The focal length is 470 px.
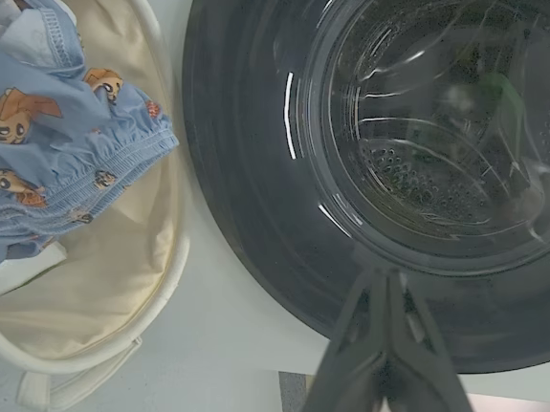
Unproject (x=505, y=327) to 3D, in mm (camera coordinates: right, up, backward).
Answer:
(219, -119, -411)

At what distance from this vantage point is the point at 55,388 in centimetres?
40.2

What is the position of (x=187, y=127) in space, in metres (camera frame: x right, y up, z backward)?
(-0.076, 0.070, -0.465)

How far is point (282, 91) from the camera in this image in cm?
45.5

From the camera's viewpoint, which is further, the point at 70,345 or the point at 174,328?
the point at 174,328

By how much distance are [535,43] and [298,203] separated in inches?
10.63

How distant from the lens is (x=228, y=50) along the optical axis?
43.5 cm

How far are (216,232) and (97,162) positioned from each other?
0.179m

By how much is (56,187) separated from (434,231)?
1.075ft

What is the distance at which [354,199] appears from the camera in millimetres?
492

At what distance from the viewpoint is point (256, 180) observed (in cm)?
47.3

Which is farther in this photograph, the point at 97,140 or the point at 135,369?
the point at 135,369

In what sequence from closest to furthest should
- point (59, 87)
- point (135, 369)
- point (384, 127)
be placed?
point (59, 87)
point (384, 127)
point (135, 369)

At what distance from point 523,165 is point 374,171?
15.2 centimetres

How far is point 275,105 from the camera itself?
46.0 centimetres

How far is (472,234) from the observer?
1.464 ft

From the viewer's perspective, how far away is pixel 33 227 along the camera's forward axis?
15.16 inches

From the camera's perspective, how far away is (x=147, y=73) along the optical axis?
482 millimetres

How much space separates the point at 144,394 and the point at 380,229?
572 mm

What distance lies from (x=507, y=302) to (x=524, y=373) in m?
0.101

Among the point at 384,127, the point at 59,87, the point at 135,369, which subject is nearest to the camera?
the point at 59,87

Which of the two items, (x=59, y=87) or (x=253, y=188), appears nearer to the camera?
(x=59, y=87)

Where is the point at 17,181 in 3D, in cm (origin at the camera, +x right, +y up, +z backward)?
(-17.2, 1.6, -37.3)
